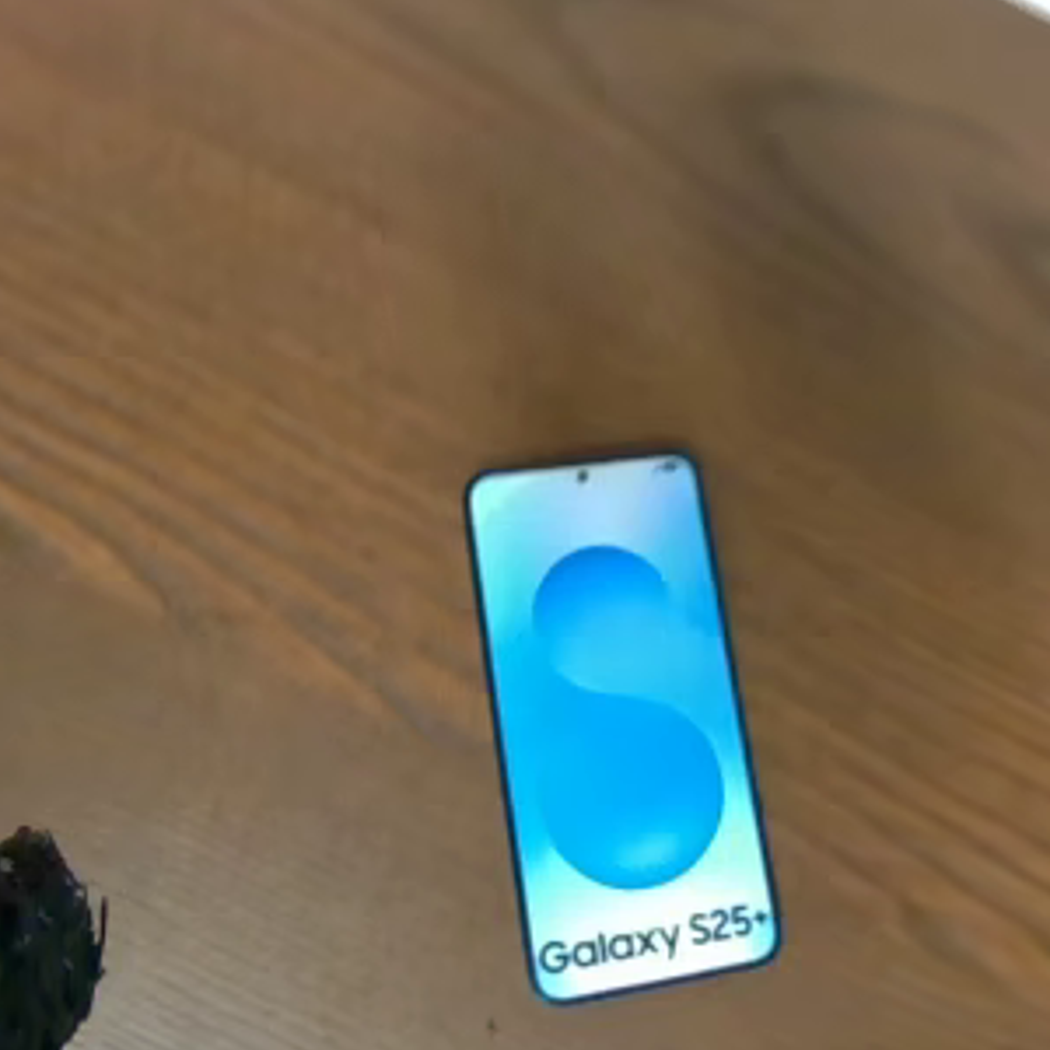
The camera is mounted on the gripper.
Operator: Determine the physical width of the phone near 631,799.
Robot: Approximately 7.3 centimeters.
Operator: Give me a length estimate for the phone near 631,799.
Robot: Approximately 15.4 centimeters.
